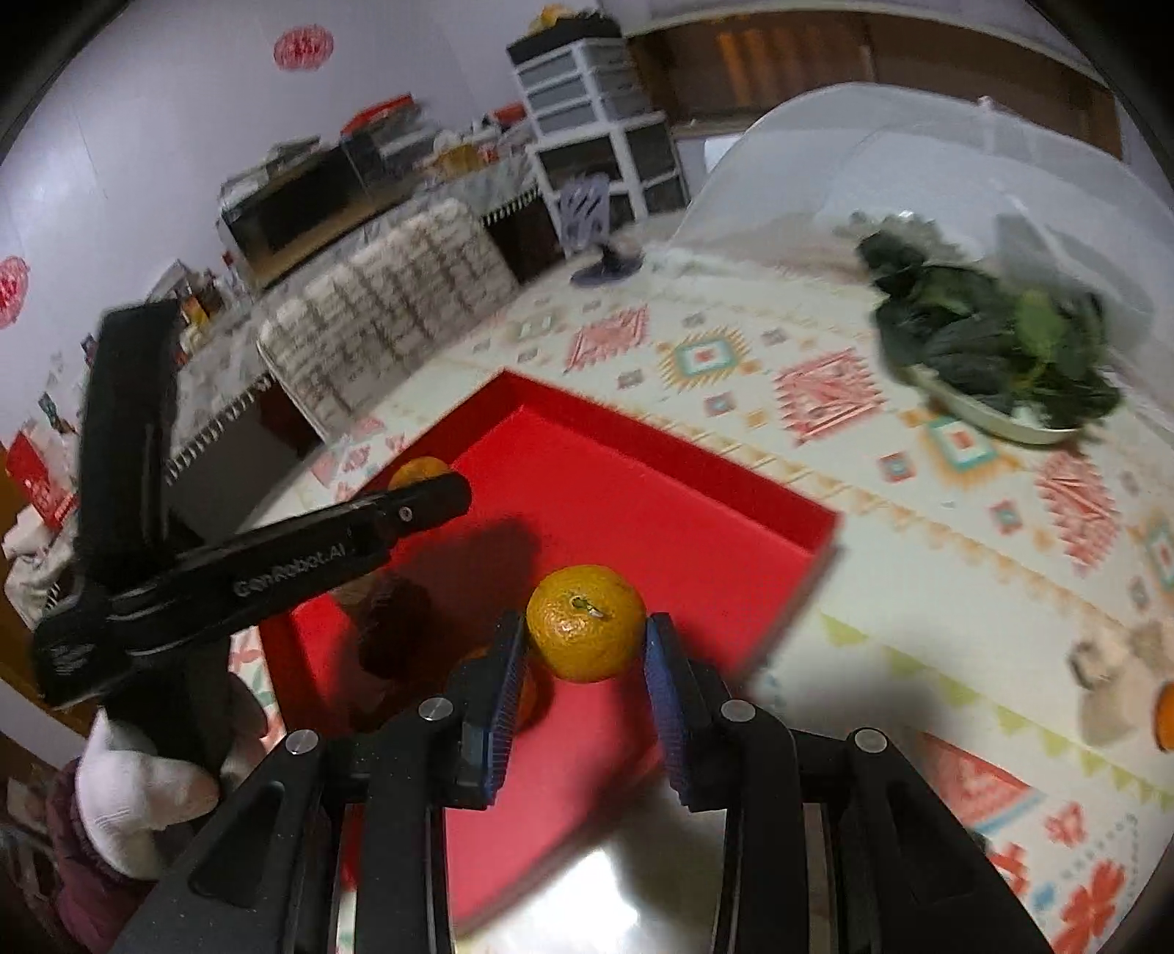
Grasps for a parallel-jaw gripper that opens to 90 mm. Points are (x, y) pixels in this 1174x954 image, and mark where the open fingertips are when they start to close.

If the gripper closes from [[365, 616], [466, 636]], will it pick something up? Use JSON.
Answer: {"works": false, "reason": "blocked"}

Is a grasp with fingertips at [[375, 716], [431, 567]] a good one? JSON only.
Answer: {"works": true}

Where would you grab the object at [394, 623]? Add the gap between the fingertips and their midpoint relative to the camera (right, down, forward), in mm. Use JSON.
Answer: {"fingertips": [[371, 707], [432, 572]], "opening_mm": 80, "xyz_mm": [-90, 66, 208]}

